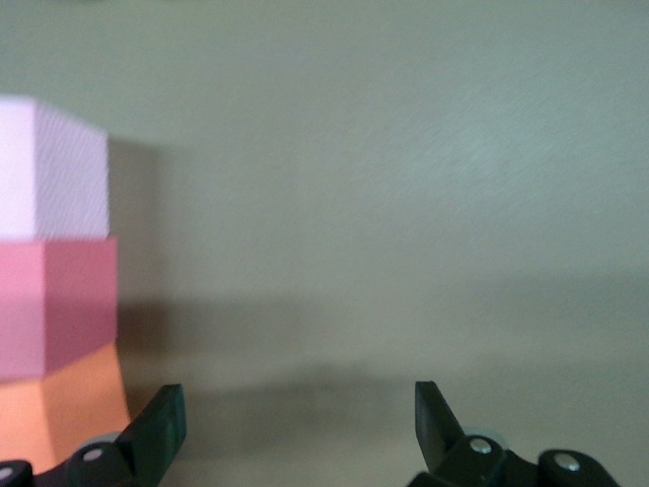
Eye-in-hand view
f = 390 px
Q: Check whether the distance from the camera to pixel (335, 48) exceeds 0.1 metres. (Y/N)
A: Y
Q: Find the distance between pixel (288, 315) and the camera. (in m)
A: 0.227 metres
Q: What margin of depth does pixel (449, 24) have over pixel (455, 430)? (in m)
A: 0.105 metres
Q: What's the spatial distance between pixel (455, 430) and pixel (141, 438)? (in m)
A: 0.092 metres
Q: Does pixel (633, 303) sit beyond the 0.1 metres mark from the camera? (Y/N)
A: Y
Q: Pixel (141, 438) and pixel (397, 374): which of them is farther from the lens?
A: pixel (397, 374)
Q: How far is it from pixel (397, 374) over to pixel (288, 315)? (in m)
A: 0.072 metres
